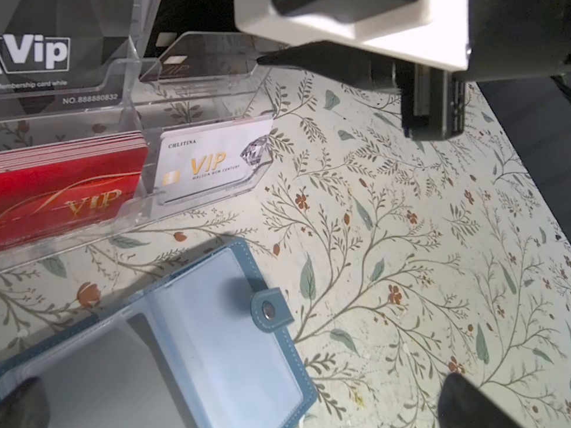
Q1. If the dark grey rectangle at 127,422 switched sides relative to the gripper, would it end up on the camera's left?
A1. no

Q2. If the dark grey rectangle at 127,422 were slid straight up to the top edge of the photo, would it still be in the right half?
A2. no

